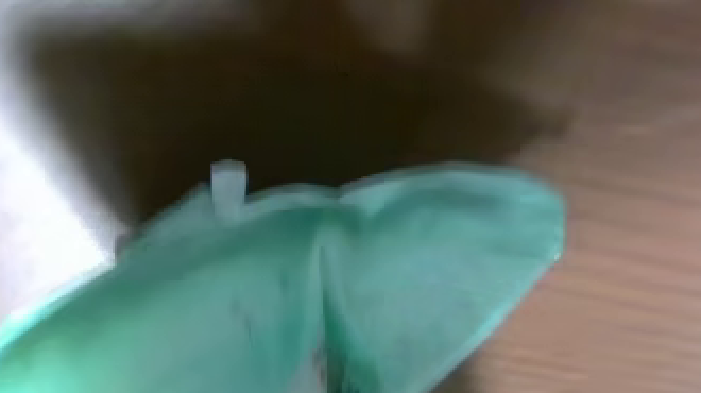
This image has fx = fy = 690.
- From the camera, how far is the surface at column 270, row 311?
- Around 0.071 m
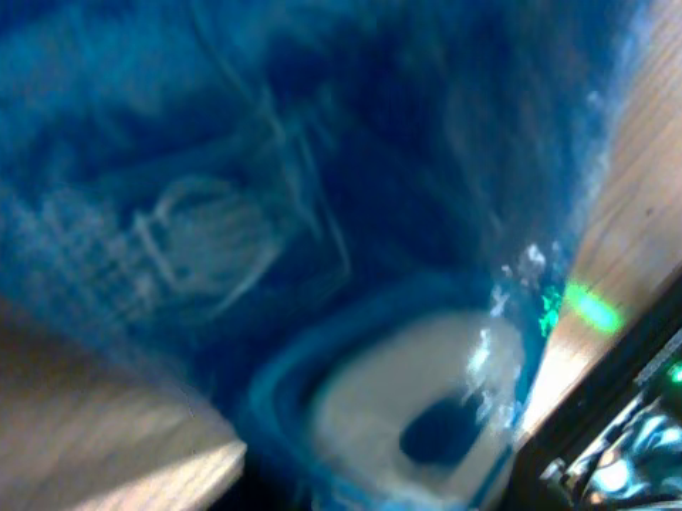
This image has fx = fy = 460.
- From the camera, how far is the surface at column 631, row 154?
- Around 0.124 m
